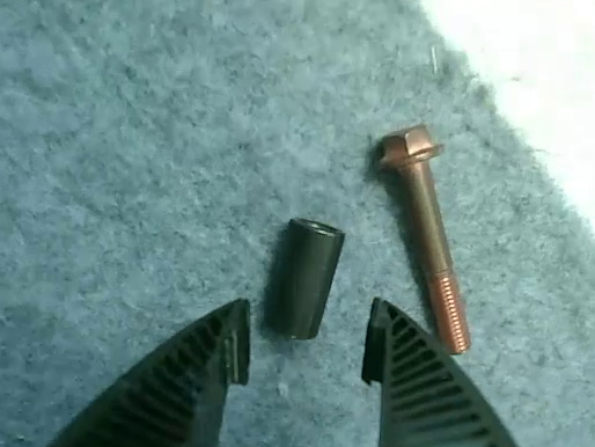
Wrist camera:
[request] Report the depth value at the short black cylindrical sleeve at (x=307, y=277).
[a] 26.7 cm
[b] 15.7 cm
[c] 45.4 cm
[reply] b
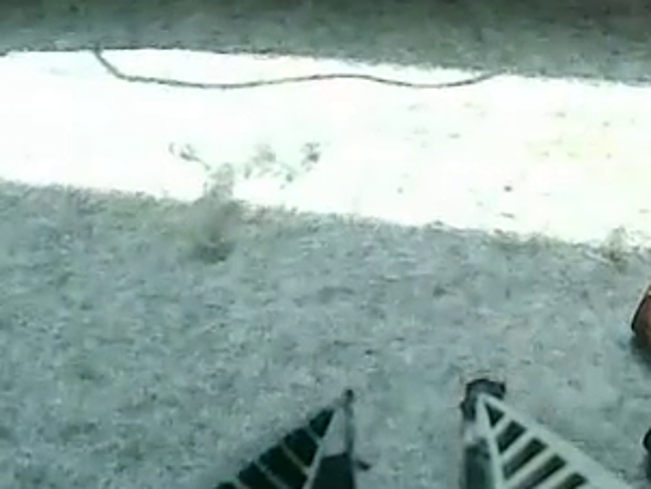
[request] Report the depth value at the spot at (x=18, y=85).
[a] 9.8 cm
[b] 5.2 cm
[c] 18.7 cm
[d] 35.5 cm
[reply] d
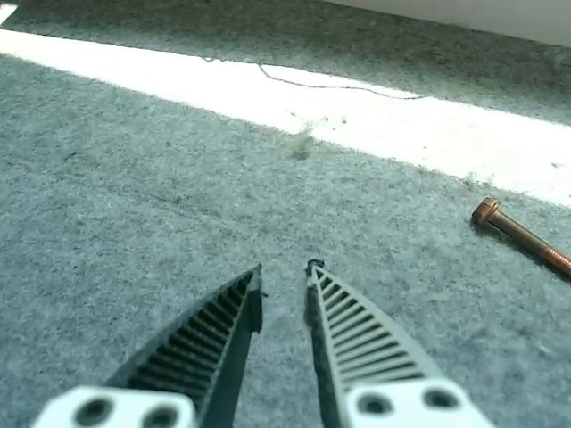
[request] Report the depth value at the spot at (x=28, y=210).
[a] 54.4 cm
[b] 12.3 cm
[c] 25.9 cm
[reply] c
